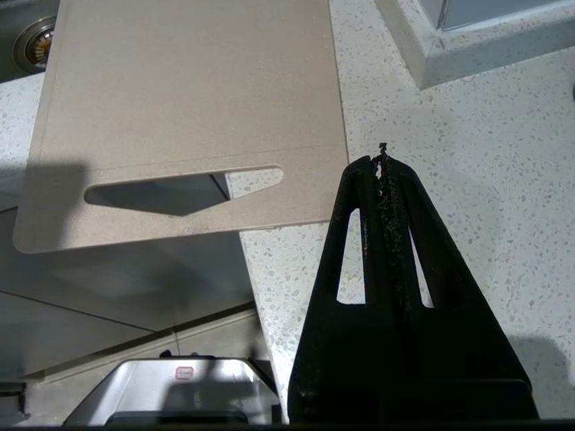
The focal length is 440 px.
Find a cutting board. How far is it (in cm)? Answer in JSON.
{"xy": [191, 77], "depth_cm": 38.4}
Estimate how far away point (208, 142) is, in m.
0.358
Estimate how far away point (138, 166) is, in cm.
35.2
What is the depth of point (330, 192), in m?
0.336
